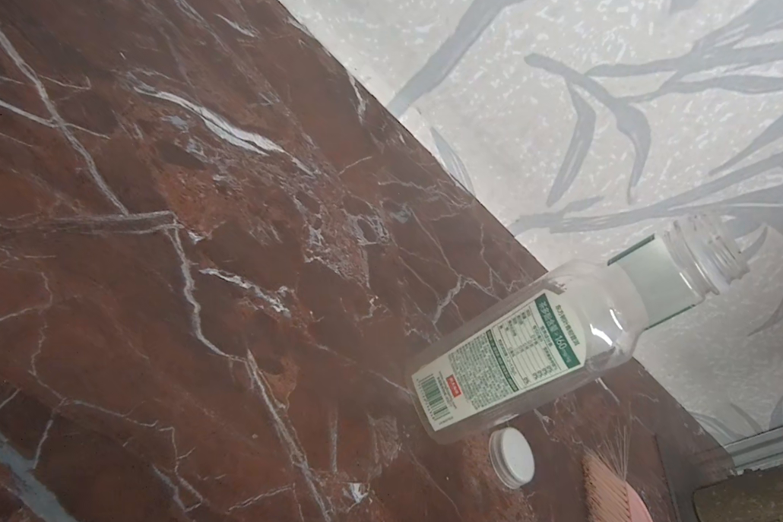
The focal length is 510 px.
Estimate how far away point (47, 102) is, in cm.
24.8
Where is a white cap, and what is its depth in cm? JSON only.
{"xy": [510, 450], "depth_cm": 37.9}
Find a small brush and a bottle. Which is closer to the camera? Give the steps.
Small brush: at (616, 507), depth ≈ 46.1 cm
Bottle: at (565, 330), depth ≈ 27.4 cm
Compare the depths: 27.4 < 46.1
Closer: bottle
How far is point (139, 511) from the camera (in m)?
0.20
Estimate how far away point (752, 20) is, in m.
0.48
